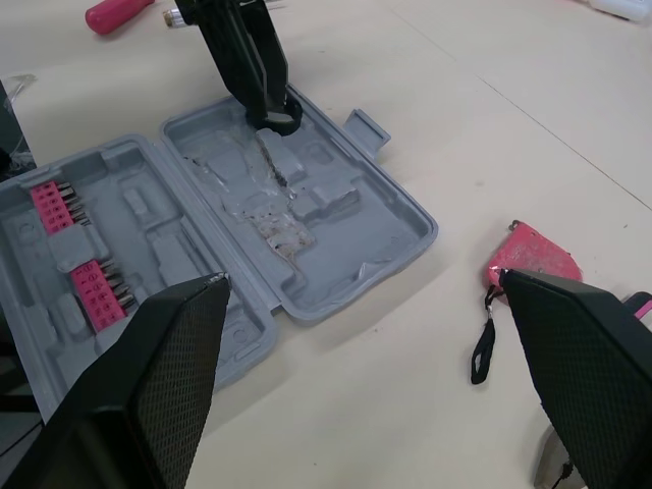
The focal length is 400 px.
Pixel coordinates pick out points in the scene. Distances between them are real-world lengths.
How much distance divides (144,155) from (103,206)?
47 mm

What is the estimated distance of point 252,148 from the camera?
0.32m

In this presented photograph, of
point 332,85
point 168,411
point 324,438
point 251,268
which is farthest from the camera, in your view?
point 332,85

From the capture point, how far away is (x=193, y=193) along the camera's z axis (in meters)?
0.28

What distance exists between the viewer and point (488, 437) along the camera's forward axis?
0.22m

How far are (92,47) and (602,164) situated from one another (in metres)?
0.49

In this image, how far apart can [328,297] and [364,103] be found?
20.5cm

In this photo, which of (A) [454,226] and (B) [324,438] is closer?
(B) [324,438]

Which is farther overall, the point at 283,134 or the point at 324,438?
the point at 283,134

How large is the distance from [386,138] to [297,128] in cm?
7.8

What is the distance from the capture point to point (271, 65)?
0.30 metres

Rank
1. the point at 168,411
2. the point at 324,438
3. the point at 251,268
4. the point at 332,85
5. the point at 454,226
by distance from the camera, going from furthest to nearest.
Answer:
the point at 332,85
the point at 454,226
the point at 251,268
the point at 324,438
the point at 168,411

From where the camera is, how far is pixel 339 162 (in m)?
0.31

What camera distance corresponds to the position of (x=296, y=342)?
238mm

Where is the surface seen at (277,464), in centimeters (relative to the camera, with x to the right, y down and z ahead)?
(-2.6, 11.2, 20.3)

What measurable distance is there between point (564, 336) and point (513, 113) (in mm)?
358

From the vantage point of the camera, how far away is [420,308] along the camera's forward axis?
0.841 feet

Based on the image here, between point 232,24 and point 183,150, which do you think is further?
point 183,150

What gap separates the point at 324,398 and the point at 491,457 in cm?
9.6

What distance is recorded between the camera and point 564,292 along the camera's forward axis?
0.07 m

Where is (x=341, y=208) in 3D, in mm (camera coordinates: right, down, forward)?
(10, -26, 288)

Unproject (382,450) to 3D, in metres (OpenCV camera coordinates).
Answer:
(0.029, 0.110, 0.211)

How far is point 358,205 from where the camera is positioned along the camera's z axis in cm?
29.0
